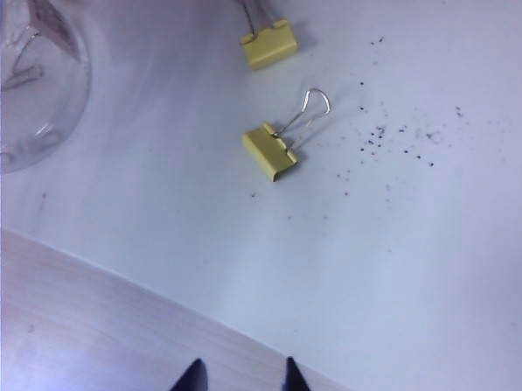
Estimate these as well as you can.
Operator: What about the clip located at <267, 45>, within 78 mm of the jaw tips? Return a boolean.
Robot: False
